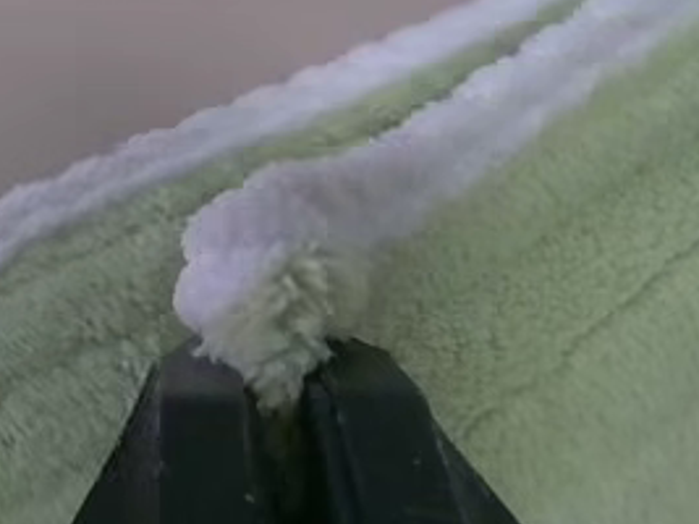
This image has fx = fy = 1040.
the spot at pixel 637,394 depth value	11.2cm.
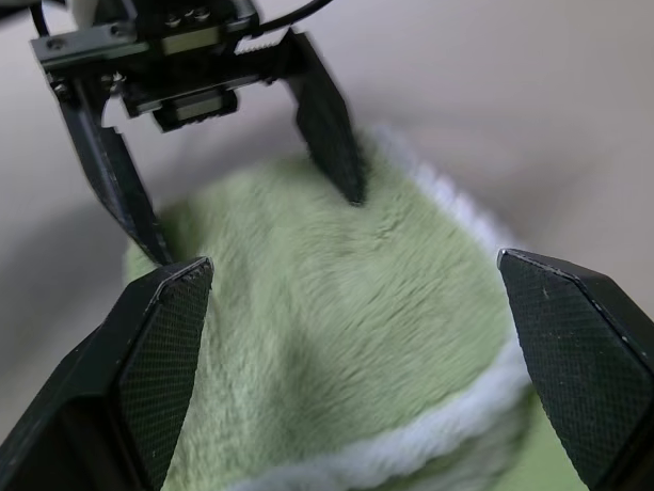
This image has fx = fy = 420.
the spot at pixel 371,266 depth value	14.7cm.
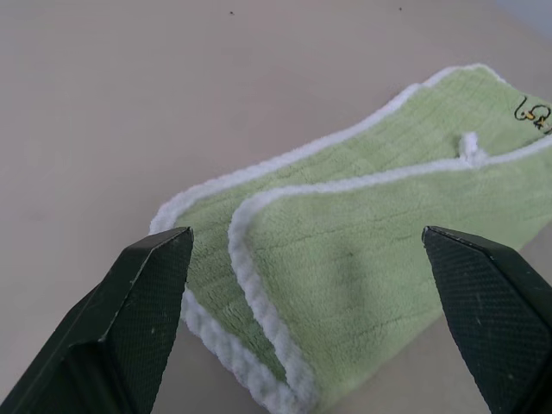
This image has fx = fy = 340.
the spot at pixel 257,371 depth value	11.5cm.
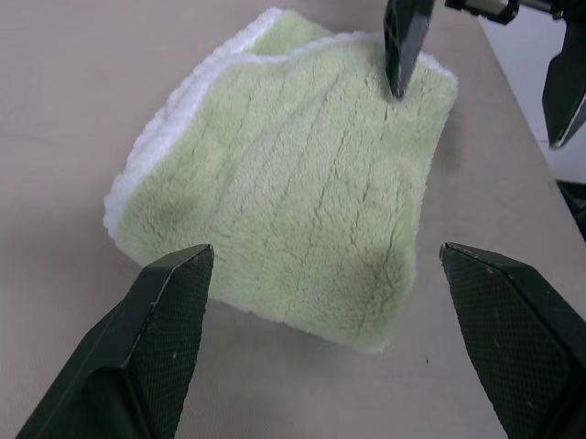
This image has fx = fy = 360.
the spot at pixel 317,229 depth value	12.4cm.
